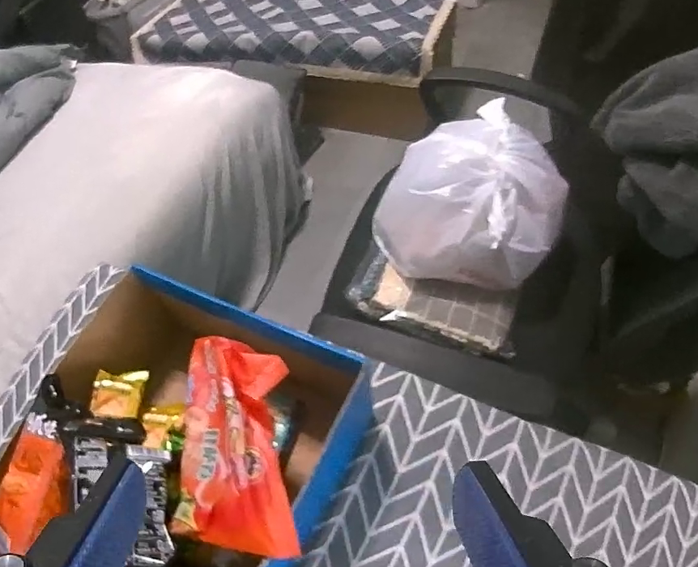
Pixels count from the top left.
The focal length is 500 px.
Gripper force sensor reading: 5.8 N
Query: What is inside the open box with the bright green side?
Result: The side is blue, not green; the box holds packaged items.
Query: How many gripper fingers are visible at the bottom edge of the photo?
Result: Two gripper fingers are visible.
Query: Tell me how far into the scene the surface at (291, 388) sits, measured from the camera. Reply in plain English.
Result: I'd estimate 43 centimetres.
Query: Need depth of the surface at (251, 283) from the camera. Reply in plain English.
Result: Estimated at 130 centimetres.
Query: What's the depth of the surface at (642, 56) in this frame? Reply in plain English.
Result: Close to 72 centimetres.
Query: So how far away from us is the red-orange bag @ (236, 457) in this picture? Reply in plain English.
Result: The red-orange bag @ (236, 457) sits about 27 centimetres away.
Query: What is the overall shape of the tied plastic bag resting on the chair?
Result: The tied plastic bag is roughly round.
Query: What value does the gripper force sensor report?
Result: It reports 5.8 N.
